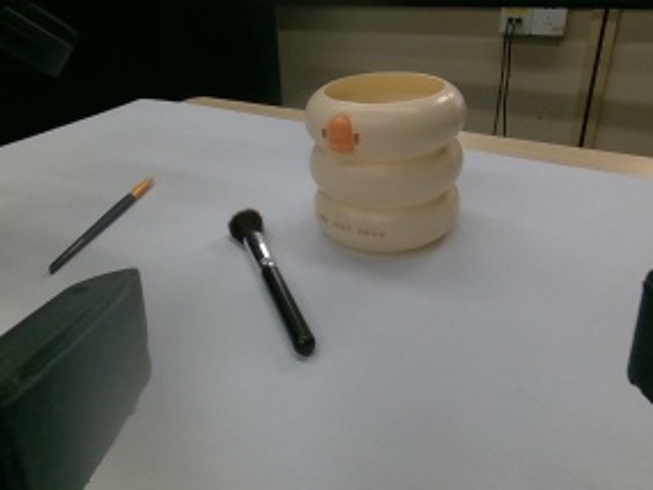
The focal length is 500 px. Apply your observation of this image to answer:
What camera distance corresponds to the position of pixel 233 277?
325mm

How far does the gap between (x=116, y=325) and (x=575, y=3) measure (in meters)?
1.165

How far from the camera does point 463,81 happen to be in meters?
1.551

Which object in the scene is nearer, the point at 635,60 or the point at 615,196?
the point at 615,196

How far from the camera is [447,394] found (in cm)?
22.7

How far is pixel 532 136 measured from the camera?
1527mm

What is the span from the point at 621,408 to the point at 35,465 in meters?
0.227

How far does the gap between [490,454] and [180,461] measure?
12.9cm

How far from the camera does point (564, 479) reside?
0.186m

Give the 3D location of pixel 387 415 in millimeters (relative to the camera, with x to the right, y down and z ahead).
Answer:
(27, 76, 220)

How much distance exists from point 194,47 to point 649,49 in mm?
1246

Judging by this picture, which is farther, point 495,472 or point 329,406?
point 329,406

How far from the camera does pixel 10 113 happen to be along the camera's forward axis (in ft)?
3.721

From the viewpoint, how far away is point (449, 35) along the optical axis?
1.509m

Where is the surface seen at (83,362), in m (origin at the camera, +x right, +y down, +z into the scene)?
(-0.034, 0.016, 0.070)

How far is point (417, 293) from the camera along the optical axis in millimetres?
295

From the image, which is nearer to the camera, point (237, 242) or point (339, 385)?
point (339, 385)

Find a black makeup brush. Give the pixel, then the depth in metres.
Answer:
(272,284), 0.298 metres
